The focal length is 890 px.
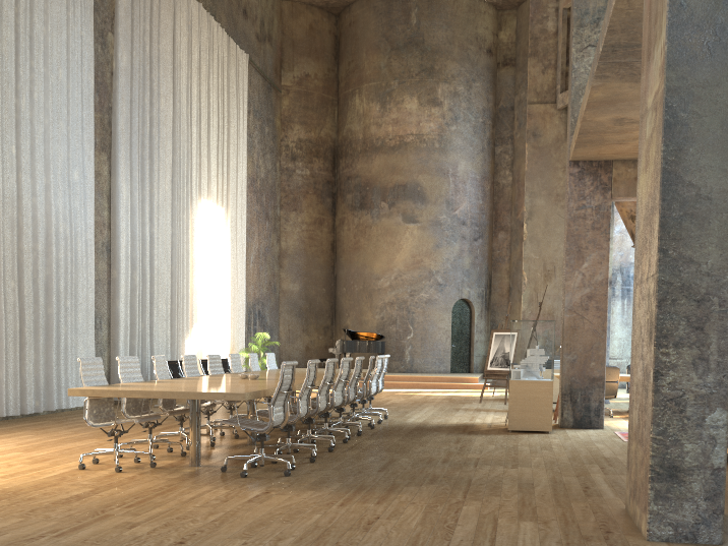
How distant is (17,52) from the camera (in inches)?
527

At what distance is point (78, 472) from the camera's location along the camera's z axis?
25.6 feet

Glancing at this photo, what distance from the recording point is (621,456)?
965 centimetres

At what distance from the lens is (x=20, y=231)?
13207 millimetres

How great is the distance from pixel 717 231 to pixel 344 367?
5891 mm

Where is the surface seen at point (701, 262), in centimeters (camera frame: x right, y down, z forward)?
(202, -6, 543)

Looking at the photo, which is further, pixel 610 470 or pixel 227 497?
pixel 610 470

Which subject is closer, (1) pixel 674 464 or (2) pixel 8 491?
(1) pixel 674 464

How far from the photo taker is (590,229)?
13.1 meters

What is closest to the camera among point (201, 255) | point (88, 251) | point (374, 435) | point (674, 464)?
point (674, 464)

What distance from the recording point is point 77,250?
584 inches

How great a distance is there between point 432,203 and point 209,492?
824 inches

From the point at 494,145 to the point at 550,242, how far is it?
9.35m

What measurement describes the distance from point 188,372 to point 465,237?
1768cm

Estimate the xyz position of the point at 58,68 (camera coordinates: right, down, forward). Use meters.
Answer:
(-4.76, -3.14, 14.50)

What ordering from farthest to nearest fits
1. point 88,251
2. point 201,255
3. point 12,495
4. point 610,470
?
point 201,255, point 88,251, point 610,470, point 12,495

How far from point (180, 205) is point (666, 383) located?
15282 millimetres

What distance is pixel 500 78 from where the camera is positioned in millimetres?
29016

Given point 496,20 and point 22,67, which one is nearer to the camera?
point 22,67

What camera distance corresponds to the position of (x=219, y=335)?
21.6 meters

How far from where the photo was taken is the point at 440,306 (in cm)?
2702

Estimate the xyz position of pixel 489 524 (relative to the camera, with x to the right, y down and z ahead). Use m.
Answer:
(0.84, 1.66, 5.78)

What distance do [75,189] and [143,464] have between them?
301 inches
